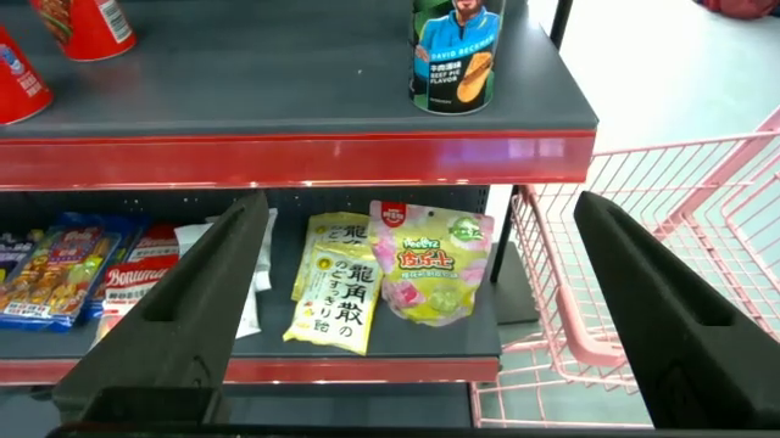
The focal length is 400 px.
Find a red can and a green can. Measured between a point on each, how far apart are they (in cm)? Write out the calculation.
Red can: pixel (88, 24), depth ≈ 36.7 cm
Green can: pixel (456, 24), depth ≈ 24.8 cm
Difference in the image plane ≈ 32.3 cm
Depth difference = 36.7 - 24.8 = 11.9 cm
Total distance = sqrt(difference in the image plane^2 + depth difference^2) = sqrt(32.3^2 + 11.9^2) = 34.4 cm
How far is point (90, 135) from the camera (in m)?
0.302
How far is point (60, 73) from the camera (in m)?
0.371
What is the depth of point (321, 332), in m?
0.615
